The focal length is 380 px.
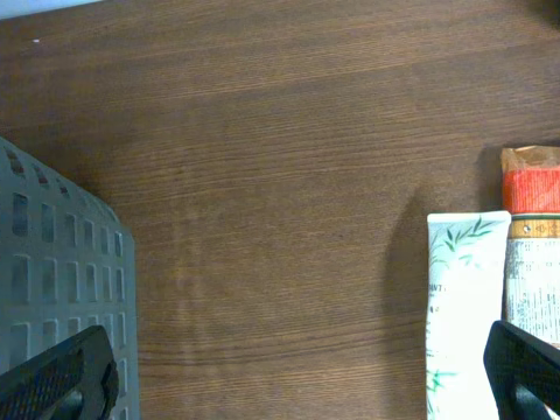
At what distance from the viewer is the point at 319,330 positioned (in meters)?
0.34

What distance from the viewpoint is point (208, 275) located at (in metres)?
0.37

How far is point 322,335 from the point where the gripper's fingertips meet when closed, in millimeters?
261

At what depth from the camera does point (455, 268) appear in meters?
0.29

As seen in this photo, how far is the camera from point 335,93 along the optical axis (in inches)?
15.34

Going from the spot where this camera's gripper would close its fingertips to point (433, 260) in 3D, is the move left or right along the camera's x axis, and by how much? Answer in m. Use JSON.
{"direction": "right", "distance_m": 0.122}

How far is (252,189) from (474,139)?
22.2 centimetres

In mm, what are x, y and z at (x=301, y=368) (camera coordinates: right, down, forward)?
(20, 142, 338)

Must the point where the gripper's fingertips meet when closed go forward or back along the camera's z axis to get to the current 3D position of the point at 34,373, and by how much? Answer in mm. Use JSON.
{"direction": "back", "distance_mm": 22}

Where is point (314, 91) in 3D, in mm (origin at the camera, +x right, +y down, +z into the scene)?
(37, -124, 394)

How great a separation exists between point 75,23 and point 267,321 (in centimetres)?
41.4

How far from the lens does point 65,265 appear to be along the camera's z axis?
10.24 inches

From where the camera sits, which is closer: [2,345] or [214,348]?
[2,345]

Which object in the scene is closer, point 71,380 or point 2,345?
point 71,380

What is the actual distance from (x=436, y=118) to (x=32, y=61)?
1.522ft

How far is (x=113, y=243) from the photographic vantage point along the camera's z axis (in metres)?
0.34

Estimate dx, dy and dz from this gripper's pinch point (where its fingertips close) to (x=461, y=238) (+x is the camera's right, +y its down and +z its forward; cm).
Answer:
(14.1, -1.1, 20.1)

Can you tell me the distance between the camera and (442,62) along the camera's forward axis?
14.88 inches

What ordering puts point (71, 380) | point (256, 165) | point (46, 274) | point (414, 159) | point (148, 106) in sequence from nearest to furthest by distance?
point (71, 380) → point (46, 274) → point (414, 159) → point (256, 165) → point (148, 106)

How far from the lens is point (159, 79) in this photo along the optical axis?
427 mm

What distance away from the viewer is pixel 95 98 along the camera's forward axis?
435mm

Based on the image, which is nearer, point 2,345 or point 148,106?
point 2,345

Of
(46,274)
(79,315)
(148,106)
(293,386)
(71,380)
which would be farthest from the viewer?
(148,106)

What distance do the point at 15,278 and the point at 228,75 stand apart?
0.940 feet

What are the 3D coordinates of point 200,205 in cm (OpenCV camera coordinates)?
(-8.0, -0.4, 38.7)

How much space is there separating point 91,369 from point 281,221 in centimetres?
28.5

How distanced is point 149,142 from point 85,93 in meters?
0.10
